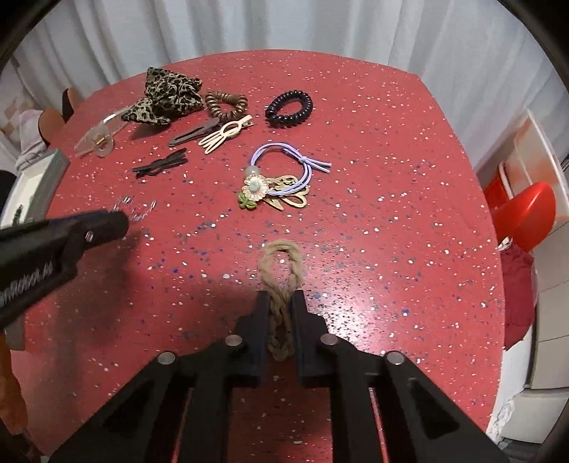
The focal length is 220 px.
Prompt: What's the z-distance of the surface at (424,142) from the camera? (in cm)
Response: 19 cm

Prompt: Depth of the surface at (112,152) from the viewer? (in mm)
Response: 190 mm

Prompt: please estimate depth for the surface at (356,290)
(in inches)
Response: 5 in

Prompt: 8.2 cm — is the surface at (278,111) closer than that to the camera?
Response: no

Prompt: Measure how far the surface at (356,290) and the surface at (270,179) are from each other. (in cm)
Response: 10 cm

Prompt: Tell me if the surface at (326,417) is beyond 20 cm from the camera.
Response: no

